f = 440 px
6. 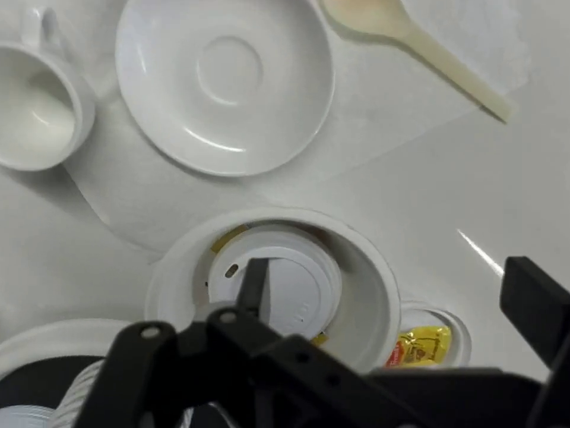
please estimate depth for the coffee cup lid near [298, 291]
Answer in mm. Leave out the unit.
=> 283
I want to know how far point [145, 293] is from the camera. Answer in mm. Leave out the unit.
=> 318
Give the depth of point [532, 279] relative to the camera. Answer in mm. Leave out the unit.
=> 134
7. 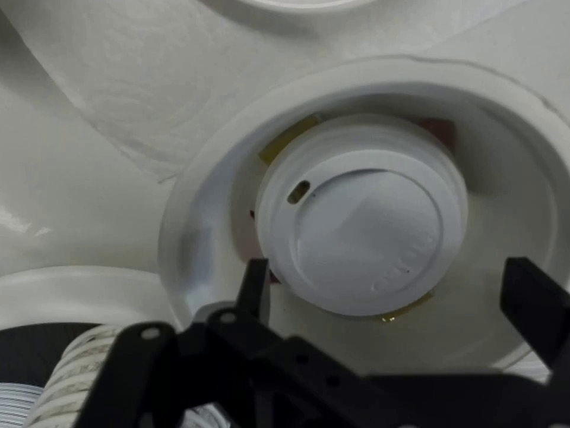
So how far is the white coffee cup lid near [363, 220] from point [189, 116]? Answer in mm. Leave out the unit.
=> 80
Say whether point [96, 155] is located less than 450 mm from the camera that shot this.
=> Yes
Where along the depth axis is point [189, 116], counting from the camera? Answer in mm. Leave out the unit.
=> 173
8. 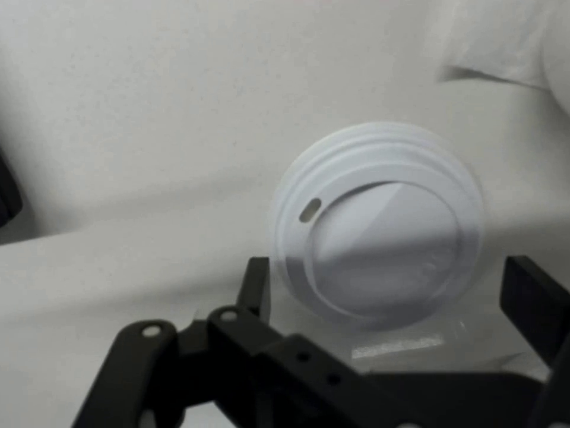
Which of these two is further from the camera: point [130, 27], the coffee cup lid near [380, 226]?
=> coffee cup lid near [380, 226]
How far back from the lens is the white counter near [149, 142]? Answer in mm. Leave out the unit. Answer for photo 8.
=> 166
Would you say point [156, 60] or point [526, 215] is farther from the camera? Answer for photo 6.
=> point [526, 215]
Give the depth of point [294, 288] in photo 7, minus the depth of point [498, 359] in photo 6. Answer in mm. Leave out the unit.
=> -146
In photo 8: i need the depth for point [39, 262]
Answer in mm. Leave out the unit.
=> 189
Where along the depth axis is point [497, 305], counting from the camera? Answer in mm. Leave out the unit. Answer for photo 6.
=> 318
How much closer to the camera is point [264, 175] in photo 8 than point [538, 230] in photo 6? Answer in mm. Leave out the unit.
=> 125
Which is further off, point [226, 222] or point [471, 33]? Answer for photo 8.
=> point [226, 222]
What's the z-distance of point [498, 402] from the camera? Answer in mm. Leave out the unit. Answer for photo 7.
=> 85
